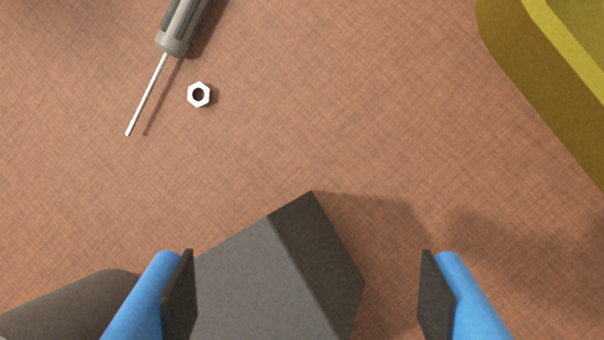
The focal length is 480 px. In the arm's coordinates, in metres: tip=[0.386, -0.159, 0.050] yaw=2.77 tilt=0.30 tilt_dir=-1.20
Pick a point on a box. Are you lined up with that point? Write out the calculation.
Box: pixel (278, 280)
Where the gripper would land: (355, 210)
Error right in the image ~ -0.021 m
Error up in the image ~ -0.015 m
Image right, in the arm's axes = (cos(yaw), sin(yaw)) = (cos(2.77), sin(2.77)) = (-0.932, 0.363)
Image up, in the arm's axes = (-sin(yaw), cos(yaw)) = (-0.363, -0.932)
Move = error right * image right + error up * image up = -0.021 * (-0.932, 0.363) + (-0.015) * (-0.363, -0.932) = (0.025, 0.006) m
Target = tip + move = (0.386, -0.159) + (0.025, 0.006) = (0.411, -0.153) m
Distance to move = sqrt(0.025**2 + 0.006**2) = 0.026 m
Lined up (within 0.02 m)? 0.026 >= 0.02, so no
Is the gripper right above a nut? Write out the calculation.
Nut: pixel (193, 92)
Where the gripper would land: (355, 210)
Error right in the image ~ -0.097 m
Error up in the image ~ 0.069 m
Image right, in the arm's axes = (cos(yaw), sin(yaw)) = (cos(2.77), sin(2.77)) = (-0.932, 0.363)
Image up, in the arm's axes = (-sin(yaw), cos(yaw)) = (-0.363, -0.932)
Move = error right * image right + error up * image up = -0.097 * (-0.932, 0.363) + 0.069 * (-0.363, -0.932) = (0.065, -0.100) m
Target = tip + move = (0.386, -0.159) + (0.065, -0.100) = (0.451, -0.259) m
Distance to move = sqrt(0.065**2 + (-0.100)**2) = 0.119 m
Lined up (within 0.02 m)? 0.119 >= 0.02, so no
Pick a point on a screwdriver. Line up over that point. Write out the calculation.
Screwdriver: pixel (175, 39)
Where the gripper would land: (355, 210)
Error right in the image ~ -0.101 m
Error up in the image ~ 0.097 m
Image right, in the arm's axes = (cos(yaw), sin(yaw)) = (cos(2.77), sin(2.77)) = (-0.932, 0.363)
Image up, in the arm's axes = (-sin(yaw), cos(yaw)) = (-0.363, -0.932)
Move = error right * image right + error up * image up = -0.101 * (-0.932, 0.363) + 0.097 * (-0.363, -0.932) = (0.059, -0.127) m
Target = tip + move = (0.386, -0.159) + (0.059, -0.127) = (0.445, -0.286) m
Distance to move = sqrt(0.059**2 + (-0.127)**2) = 0.140 m
Lined up already (within 0.02 m)? 0.140 >= 0.02, so no
